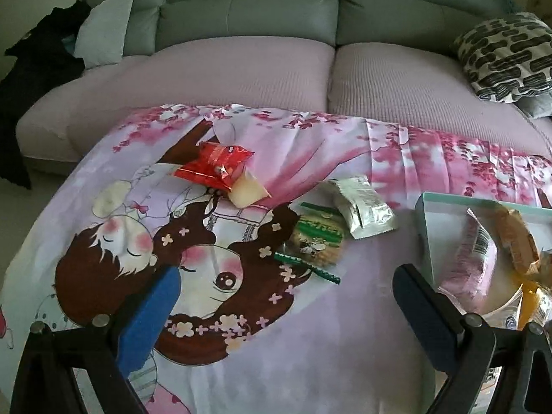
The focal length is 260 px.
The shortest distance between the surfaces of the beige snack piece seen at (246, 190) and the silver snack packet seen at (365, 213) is 7 centimetres.
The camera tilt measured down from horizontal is 52 degrees.
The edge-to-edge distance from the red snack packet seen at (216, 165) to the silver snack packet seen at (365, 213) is 10 centimetres.
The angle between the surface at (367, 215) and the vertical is 62 degrees.
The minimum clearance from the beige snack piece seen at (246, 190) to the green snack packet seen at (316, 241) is 4 centimetres.
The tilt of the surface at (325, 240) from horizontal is 4 degrees.
